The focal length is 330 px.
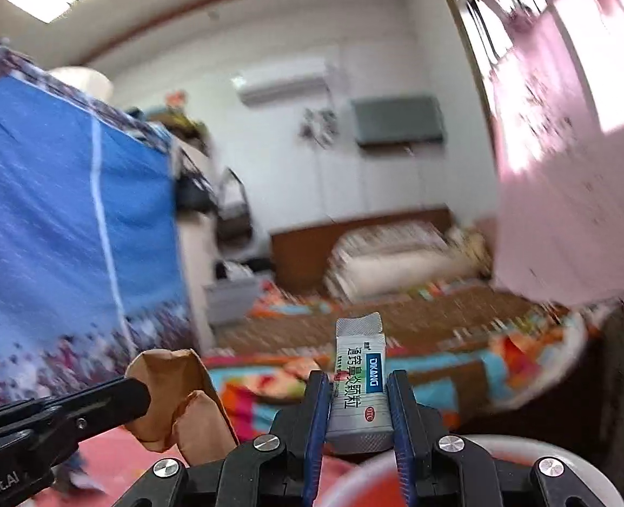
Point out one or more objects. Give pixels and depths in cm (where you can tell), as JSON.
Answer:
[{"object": "white medicine sachet", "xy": [359, 381], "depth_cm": 11.3}, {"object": "blue cloth wardrobe", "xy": [32, 257]}]

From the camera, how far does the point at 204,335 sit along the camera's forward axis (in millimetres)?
2106

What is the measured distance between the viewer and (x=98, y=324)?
1.076 m

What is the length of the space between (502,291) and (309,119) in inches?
80.72

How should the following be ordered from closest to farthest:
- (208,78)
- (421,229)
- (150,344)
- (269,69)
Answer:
1. (150,344)
2. (421,229)
3. (269,69)
4. (208,78)

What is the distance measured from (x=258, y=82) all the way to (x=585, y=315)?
9.181ft

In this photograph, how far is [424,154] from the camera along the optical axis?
255.3 centimetres

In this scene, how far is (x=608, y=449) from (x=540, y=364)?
28.3cm

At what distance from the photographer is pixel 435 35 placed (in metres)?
2.086

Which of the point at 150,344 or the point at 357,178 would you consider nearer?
the point at 150,344

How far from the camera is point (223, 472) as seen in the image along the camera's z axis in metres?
0.064

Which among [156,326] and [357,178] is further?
[357,178]

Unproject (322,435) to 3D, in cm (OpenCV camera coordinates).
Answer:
(0.2, 5.1, 8.4)

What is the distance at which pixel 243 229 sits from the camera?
8.660ft

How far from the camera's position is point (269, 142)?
106.98 inches

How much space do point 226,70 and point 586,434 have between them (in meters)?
3.479

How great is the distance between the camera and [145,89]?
2.898m

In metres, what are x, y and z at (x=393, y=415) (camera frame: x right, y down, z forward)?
(0.024, 0.050, 0.091)
